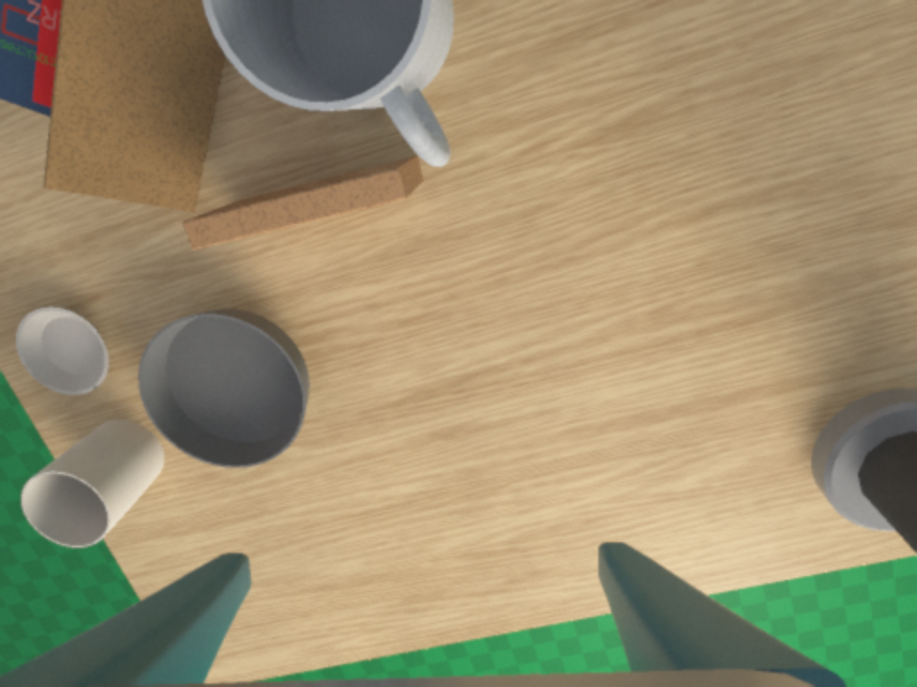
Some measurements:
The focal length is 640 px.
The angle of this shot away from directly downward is 21 deg.
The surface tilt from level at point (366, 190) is 0 deg.
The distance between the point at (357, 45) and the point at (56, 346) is 26.7 centimetres.
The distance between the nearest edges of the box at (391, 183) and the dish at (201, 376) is 4.9 centimetres.
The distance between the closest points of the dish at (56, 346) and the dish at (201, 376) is 2.7 centimetres.
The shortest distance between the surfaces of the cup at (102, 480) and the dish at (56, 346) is 2.6 centimetres.
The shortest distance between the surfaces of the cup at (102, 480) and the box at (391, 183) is 16.1 centimetres.
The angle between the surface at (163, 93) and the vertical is 51 deg.
